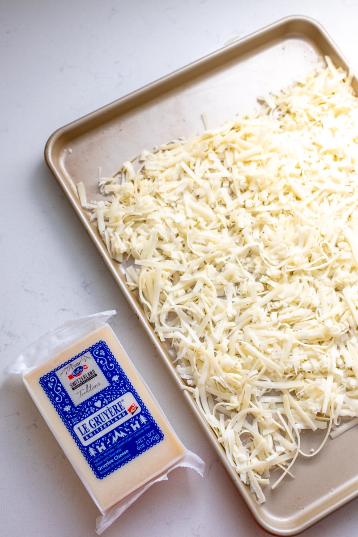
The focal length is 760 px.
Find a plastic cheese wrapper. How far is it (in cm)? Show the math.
Pixel: (102, 414)
Endpoints: (52, 332), (145, 489)
Size in pixels = √((145 - 52)² + (489 - 332)²) = 182 px
Actual size ≈ 13.5 cm
Distance = focal length × actual size / size in pixels = 760 × 13.5 / 182 = 56.4 cm
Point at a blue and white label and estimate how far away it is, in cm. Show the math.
Pixel: (101, 410)
Endpoints: (70, 359), (131, 459)
Size in pixels = √((131 - 70)² + (459 - 359)²) = 117 px
Actual size ≈ 8.6 cm
Distance = focal length × actual size / size in pixels = 760 × 8.6 / 117 = 55.9 cm
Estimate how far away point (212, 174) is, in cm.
60.4
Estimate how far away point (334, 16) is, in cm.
66.8
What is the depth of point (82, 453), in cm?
55.4
